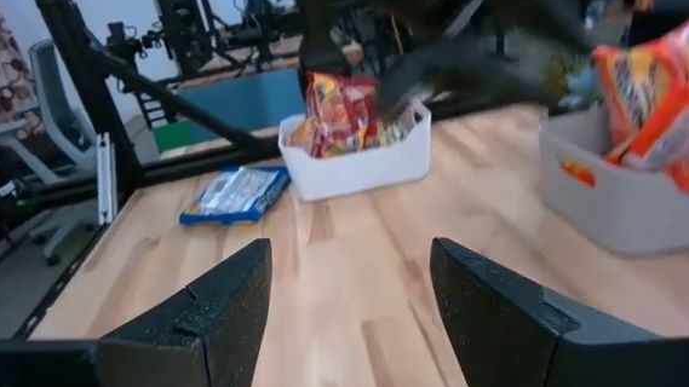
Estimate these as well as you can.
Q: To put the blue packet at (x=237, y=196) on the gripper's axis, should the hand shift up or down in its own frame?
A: down
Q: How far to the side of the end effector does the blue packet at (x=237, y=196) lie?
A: left 124 mm
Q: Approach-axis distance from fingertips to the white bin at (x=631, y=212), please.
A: approx. 183 mm
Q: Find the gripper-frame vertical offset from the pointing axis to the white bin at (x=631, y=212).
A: down 66 mm
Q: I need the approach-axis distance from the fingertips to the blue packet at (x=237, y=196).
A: approx. 391 mm
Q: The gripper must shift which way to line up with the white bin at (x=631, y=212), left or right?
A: right
